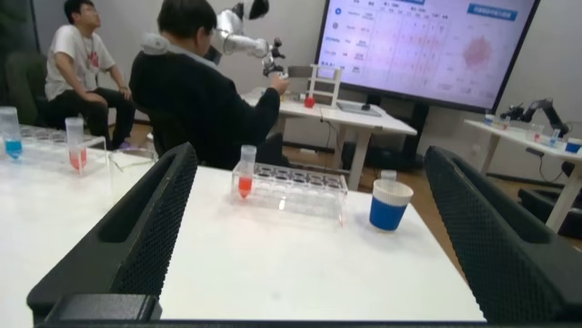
What distance separates the spot at [413, 141] from the spot at [56, 174]? Measure in metres. Answer: ~3.23 meters
Camera distance of the spot at [56, 174]? Measure in metres. Answer: I'd estimate 0.64 meters.
What depth does the camera see the spot at [169, 134] at? Measure in metres. Answer: Looks like 1.23 meters.
So how far away from us is the spot at [413, 141] in this picture? Measure in metres. Answer: Approximately 3.24 meters.
Please verify whether the lens is less than 1.4 meters from the spot at [375, 99]. (Y/N) Answer: N
Tell me the distance between the camera and the spot at [481, 146]. Measure in metres. Answer: The depth is 3.51 meters.
Which has more distance from the camera: the spot at [443, 229] or the spot at [398, 151]? Answer: The spot at [398, 151] sits farther back.
How long would a straight line from the spot at [169, 134] to the spot at [398, 151] be? Measure in metres. Answer: Looks like 2.75 meters.
